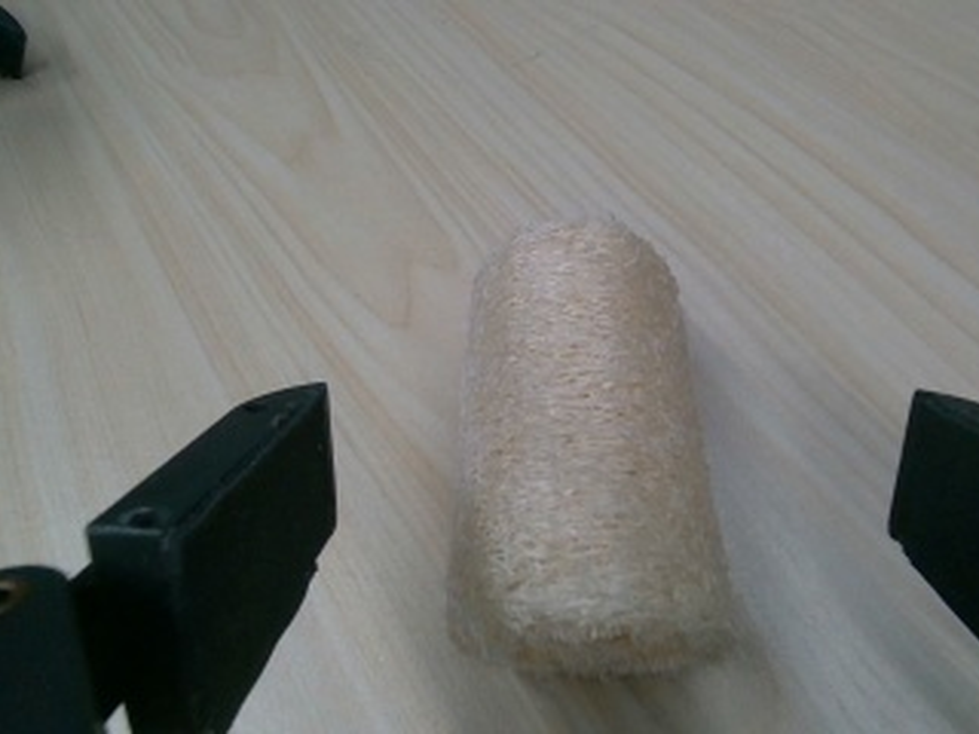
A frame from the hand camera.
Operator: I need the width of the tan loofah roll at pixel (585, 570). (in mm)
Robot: It measures about 42mm.
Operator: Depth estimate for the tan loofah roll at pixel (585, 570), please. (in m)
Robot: Somewhere near 0.096m.
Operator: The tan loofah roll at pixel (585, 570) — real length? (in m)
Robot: Roughly 0.082m at its longest.
